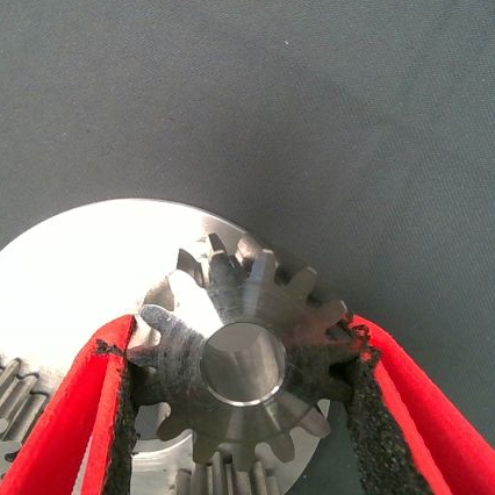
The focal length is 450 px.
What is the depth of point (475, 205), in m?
0.157
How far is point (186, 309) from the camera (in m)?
0.079
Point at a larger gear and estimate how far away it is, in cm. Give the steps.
Position in the image: (285, 343)
Edge pixels: (147, 305), (316, 400)
Size in pixels = sqrt((316 - 147)^2 + (400 - 305)^2) = 194 px
True size: about 3.4 cm
Distance from the camera = focal length * true size / size in pixels = 450 * 3.4 / 194 = 7.9 cm
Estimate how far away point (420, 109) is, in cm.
15.3
